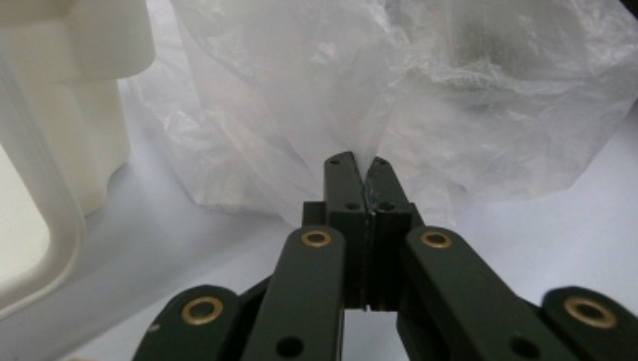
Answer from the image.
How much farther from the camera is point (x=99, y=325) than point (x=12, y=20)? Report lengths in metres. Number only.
0.041
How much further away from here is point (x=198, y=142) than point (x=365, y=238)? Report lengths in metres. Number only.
0.051
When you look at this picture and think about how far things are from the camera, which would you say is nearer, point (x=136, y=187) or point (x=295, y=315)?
point (x=295, y=315)
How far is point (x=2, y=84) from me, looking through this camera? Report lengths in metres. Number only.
0.060
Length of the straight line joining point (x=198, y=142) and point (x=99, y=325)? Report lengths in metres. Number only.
0.065
